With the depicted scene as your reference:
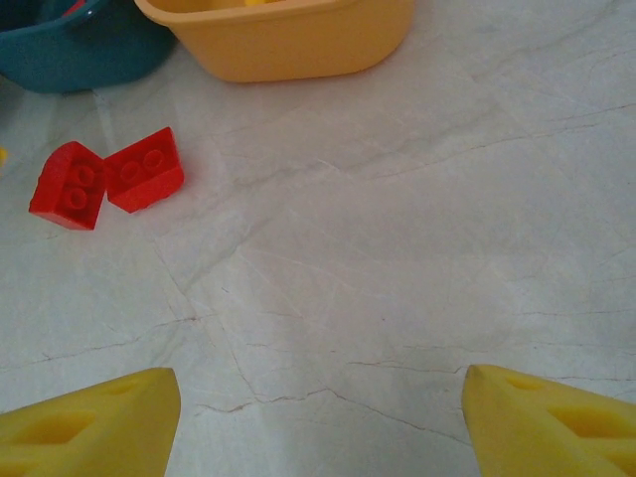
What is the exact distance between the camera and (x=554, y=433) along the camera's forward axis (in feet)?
0.198

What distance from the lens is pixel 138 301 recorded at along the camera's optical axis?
22.6 centimetres

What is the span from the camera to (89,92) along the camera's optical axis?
0.296 meters

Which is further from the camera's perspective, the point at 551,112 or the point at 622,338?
the point at 551,112

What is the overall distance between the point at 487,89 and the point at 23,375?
0.315 meters

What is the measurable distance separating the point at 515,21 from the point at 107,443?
0.888 ft

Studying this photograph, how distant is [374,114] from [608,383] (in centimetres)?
17.1

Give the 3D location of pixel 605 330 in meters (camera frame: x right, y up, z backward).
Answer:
(0.124, -0.038, -0.164)

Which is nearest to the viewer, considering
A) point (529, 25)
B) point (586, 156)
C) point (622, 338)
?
point (622, 338)

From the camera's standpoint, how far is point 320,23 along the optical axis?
19.0 centimetres

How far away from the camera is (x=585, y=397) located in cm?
7.1

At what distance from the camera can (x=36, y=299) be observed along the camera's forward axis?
0.807 ft

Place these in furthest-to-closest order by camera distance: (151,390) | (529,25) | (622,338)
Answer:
(529,25) → (622,338) → (151,390)

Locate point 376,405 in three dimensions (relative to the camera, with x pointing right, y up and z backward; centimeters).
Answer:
(2.9, -7.6, -17.7)

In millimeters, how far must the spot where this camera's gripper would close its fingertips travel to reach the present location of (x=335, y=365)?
98

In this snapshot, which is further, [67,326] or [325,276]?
[67,326]

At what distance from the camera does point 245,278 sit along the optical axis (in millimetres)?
214

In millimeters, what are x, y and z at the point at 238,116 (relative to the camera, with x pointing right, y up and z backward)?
(-49, 79, -251)

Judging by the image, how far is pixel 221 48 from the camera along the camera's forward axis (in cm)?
21.6

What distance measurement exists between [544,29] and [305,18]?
13.7 cm

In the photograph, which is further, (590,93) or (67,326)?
(67,326)

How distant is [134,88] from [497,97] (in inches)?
9.63

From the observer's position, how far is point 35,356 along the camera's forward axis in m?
0.232

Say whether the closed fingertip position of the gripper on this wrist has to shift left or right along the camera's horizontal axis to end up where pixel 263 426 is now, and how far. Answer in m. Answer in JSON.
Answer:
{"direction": "left", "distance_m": 0.025}

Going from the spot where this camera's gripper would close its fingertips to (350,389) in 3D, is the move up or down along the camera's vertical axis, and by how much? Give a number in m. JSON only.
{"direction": "down", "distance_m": 0.035}

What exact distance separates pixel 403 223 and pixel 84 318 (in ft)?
0.637

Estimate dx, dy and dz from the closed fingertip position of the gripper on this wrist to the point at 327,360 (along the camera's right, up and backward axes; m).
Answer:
(0.005, -0.023, -0.096)
